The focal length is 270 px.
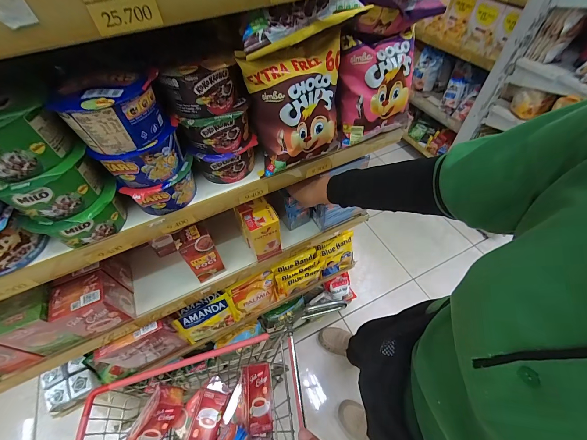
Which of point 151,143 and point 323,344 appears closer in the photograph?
point 151,143

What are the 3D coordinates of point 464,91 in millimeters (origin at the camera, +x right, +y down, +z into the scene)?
(925, -695, 1456)

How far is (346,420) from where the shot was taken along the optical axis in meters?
0.939

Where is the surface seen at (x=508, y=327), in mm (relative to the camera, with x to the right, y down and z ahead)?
(154, 77, 193)

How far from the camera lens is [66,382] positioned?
65.5 centimetres

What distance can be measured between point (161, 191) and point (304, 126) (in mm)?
216

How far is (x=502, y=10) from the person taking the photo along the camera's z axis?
1244 millimetres

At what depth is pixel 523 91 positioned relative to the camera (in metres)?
1.071

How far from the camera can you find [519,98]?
1.087 m

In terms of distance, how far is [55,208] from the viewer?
1.016 ft

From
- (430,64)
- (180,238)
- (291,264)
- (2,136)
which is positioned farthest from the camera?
(430,64)

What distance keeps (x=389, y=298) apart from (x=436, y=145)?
1.019 meters

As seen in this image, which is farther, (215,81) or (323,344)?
(323,344)

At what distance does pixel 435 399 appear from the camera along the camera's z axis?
0.261m

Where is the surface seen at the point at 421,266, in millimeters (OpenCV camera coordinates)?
(617, 223, 1304)

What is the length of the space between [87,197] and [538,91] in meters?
1.465

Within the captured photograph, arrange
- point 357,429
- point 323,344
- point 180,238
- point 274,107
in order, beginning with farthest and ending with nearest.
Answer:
1. point 323,344
2. point 357,429
3. point 180,238
4. point 274,107

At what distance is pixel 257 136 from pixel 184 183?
13.3cm

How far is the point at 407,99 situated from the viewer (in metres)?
0.443

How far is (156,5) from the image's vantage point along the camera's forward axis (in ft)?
0.742

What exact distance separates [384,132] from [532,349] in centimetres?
38.9

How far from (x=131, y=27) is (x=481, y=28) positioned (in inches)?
65.63

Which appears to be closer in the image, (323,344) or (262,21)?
(262,21)
